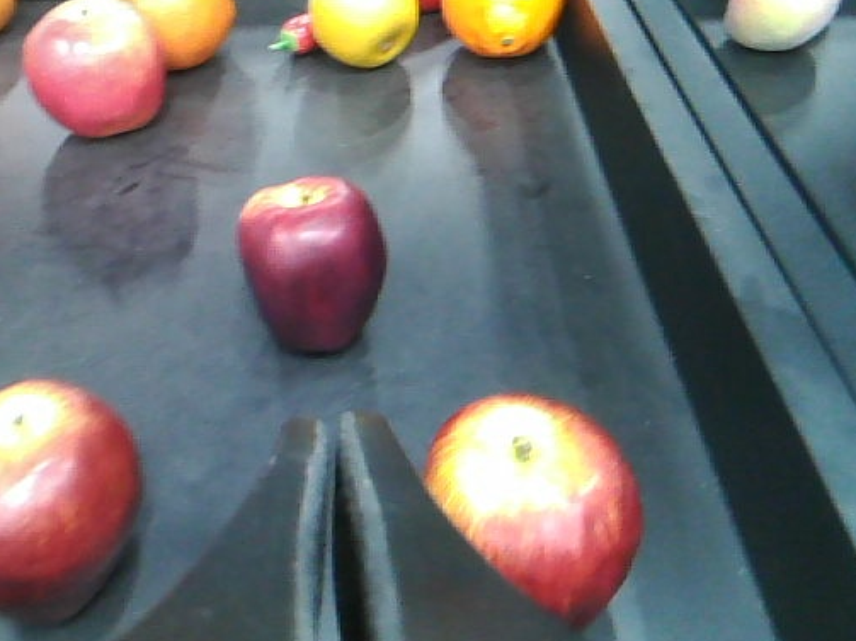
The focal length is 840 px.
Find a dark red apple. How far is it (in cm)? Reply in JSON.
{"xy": [312, 264], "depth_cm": 39.2}
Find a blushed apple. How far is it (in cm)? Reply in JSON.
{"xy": [536, 500], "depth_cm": 27.5}
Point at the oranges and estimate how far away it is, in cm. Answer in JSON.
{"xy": [177, 5], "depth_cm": 65.4}
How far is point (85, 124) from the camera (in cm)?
59.4
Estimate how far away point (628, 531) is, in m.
0.279
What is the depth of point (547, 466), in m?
0.283
